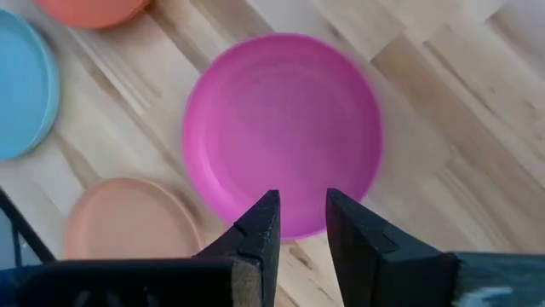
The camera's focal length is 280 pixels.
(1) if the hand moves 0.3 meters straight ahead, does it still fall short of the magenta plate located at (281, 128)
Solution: no
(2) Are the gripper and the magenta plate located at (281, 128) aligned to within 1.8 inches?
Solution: yes
